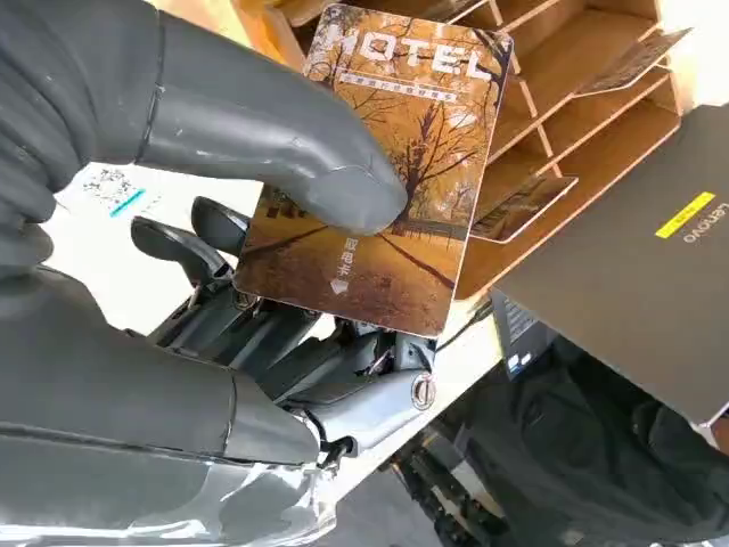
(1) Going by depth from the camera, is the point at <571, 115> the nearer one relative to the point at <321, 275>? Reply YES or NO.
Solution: NO
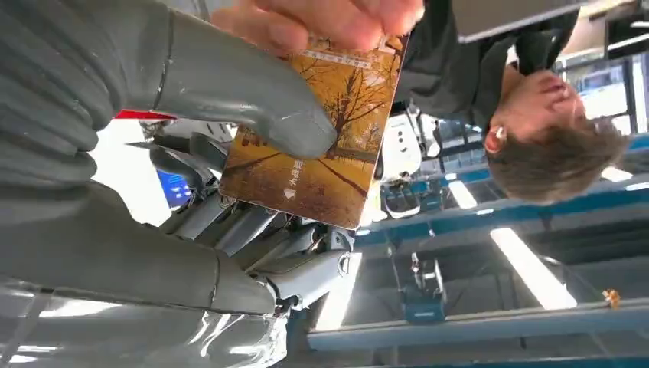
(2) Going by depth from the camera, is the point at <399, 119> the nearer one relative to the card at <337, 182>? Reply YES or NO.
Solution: NO
